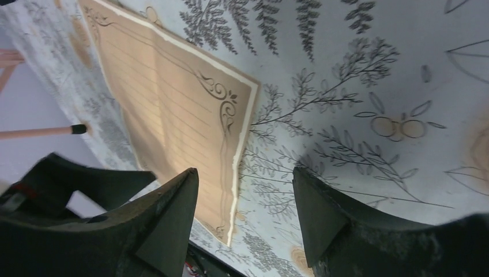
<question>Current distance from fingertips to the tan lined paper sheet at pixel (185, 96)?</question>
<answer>Roughly 3.0 in</answer>
